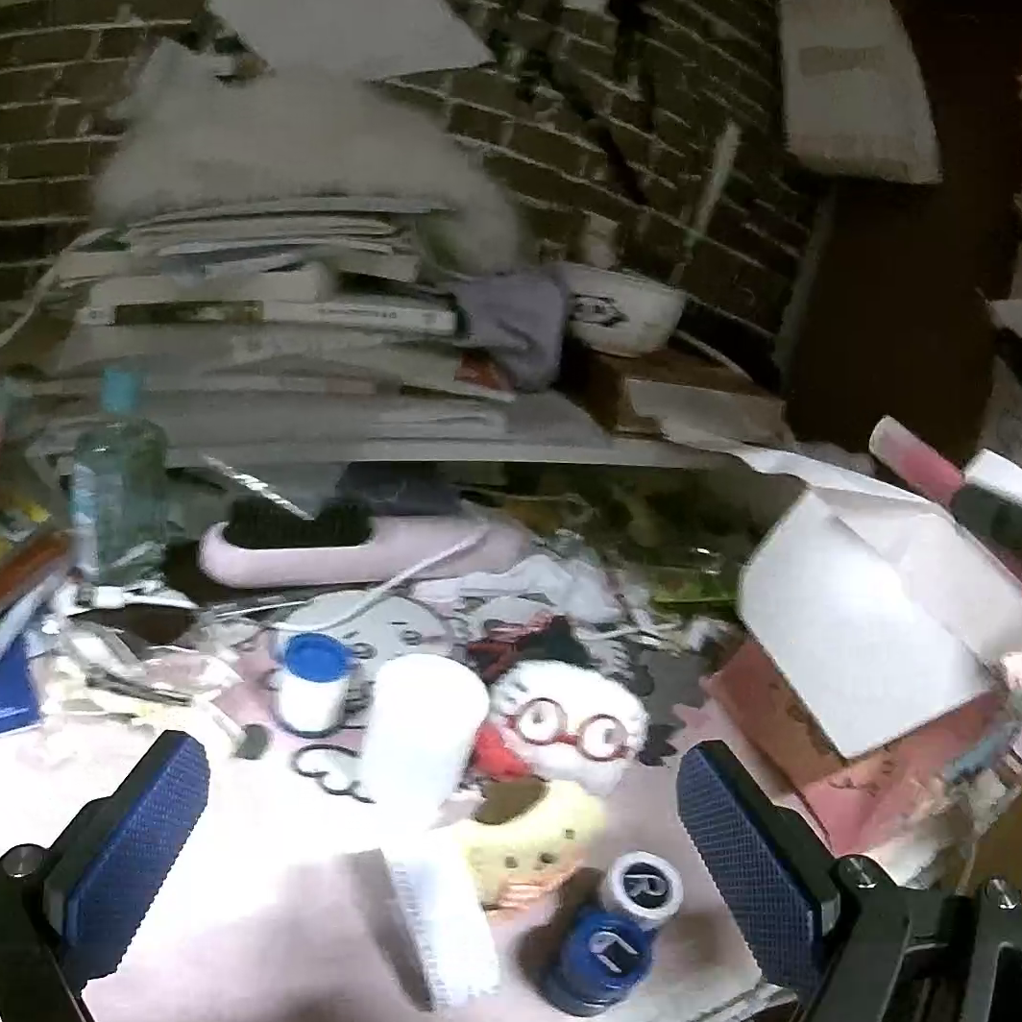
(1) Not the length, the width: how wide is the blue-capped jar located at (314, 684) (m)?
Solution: 0.027
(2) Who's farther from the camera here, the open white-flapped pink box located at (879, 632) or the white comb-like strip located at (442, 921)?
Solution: open white-flapped pink box
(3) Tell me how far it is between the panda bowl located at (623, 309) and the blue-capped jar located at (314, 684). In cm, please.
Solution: 34.4
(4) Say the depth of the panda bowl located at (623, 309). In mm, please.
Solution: 389
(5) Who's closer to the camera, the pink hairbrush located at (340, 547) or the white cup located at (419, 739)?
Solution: white cup
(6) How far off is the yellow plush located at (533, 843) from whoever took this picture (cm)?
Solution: 19.0
